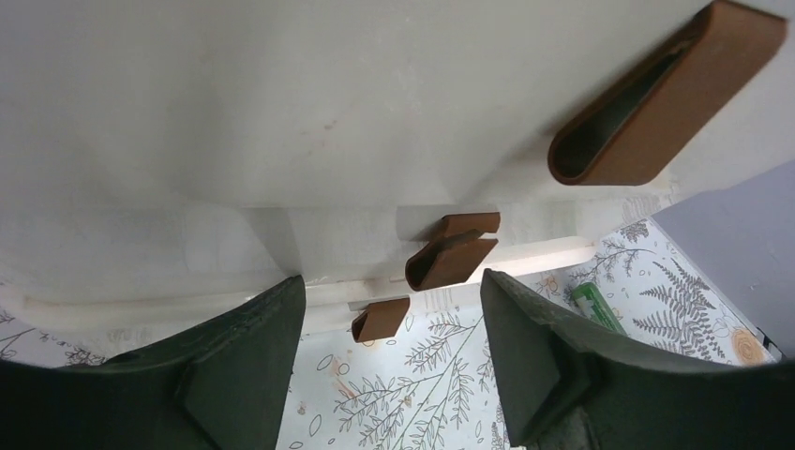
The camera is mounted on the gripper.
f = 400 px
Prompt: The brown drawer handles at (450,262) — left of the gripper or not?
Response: No

